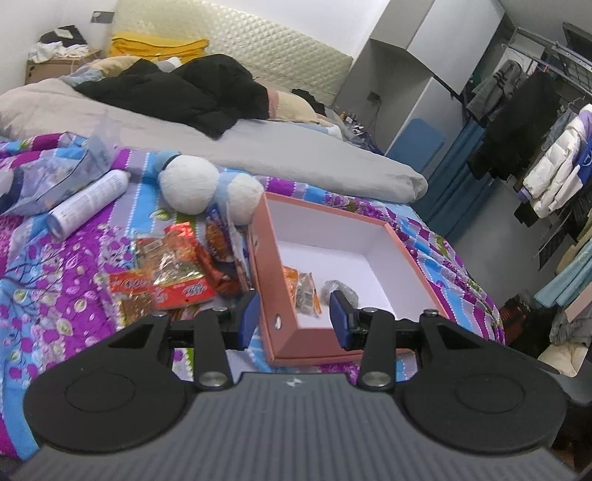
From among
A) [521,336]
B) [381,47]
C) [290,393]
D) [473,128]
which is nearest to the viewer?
[290,393]

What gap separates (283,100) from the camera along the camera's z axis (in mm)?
1268

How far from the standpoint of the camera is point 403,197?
119.8cm

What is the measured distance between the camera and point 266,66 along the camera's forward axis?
5.675ft

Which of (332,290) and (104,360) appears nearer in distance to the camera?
(104,360)

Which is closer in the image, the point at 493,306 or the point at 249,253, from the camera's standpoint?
the point at 249,253

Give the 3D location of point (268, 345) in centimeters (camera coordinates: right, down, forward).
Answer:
(-4.0, 16.9, 38.9)

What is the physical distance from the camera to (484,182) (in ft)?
6.617

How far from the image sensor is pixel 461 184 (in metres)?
2.217

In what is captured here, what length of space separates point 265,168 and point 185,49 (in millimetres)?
1282

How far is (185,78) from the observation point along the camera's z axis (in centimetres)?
84.1

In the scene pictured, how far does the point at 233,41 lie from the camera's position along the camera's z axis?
1539mm

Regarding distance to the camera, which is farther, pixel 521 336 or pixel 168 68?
pixel 521 336

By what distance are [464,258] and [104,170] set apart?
9.013 feet

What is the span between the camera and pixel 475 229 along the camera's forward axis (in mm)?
2206

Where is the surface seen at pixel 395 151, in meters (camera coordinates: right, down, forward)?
(0.788, -0.638, 2.031)

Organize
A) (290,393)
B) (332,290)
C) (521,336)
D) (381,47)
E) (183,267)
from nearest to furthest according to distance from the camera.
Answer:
(290,393)
(183,267)
(332,290)
(521,336)
(381,47)

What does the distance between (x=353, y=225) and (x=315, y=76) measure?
1715 mm

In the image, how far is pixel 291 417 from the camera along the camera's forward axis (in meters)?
0.047

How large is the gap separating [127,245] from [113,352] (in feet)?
1.505

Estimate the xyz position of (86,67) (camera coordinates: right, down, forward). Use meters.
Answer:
(-0.836, -0.658, 0.714)

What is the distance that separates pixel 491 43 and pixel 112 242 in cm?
292.8

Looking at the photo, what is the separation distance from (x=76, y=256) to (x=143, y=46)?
62.40 inches
